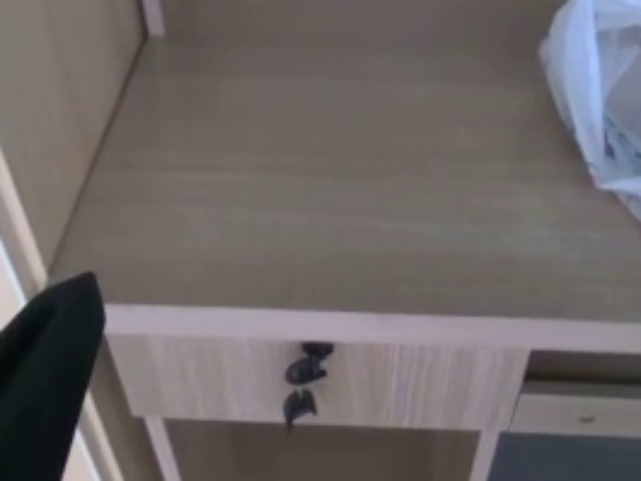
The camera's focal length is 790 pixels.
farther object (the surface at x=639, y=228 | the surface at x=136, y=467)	the surface at x=136, y=467
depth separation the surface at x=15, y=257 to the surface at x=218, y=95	18.4 centimetres
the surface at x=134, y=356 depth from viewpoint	55.7 centimetres
